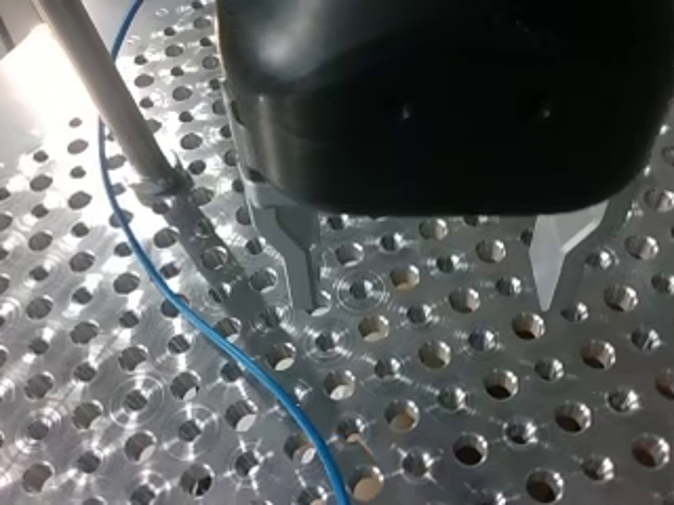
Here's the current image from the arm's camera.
How far does the spot at pixel 53,293 lie from the point of view of this shot? 217 mm
What's the depth to the spot at pixel 599,402? 166 mm
Would the spot at pixel 45,251 be more than 400 mm from the camera in this shot? Answer yes or no. No
